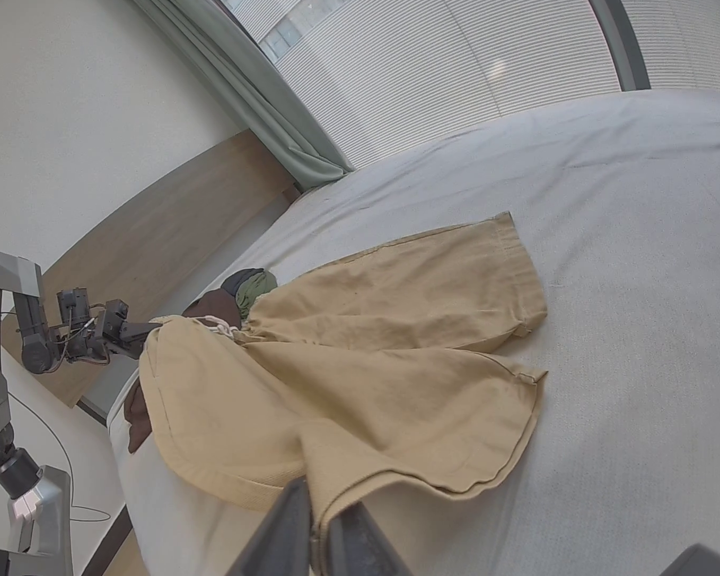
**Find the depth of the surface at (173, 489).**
9.8 in

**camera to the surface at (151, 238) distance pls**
34.9 in

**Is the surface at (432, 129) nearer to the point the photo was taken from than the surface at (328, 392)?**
no

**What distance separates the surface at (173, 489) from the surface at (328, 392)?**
11.2 in

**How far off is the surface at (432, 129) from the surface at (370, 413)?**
52.5 in

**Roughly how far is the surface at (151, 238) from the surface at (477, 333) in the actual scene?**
45.0 in

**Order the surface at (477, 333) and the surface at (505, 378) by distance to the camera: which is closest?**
the surface at (505, 378)

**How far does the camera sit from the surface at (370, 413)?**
7.6 in

